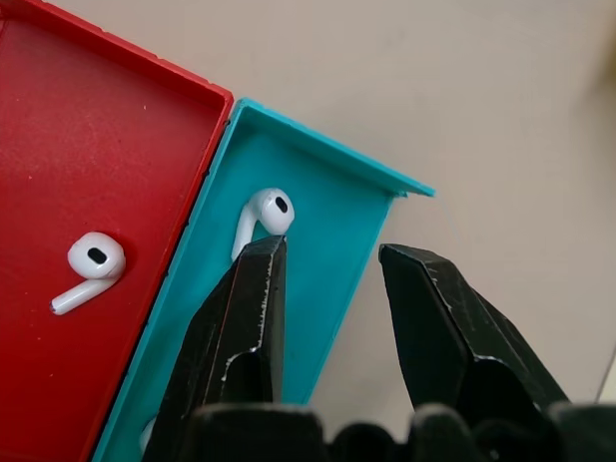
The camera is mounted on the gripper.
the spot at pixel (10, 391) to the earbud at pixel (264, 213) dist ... 10.7 cm
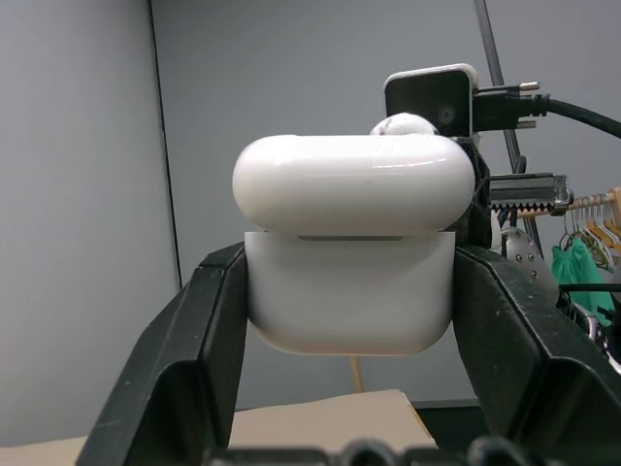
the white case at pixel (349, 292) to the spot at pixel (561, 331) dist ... 4.3 cm
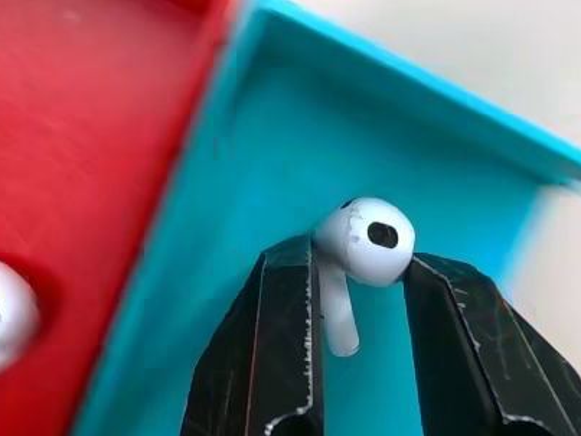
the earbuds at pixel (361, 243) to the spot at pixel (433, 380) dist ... 2.3 cm
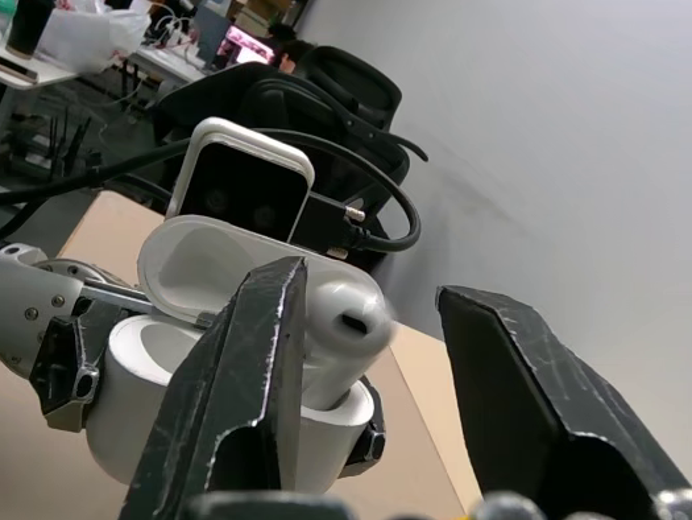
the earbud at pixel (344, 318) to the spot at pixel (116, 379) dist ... 6.6 cm
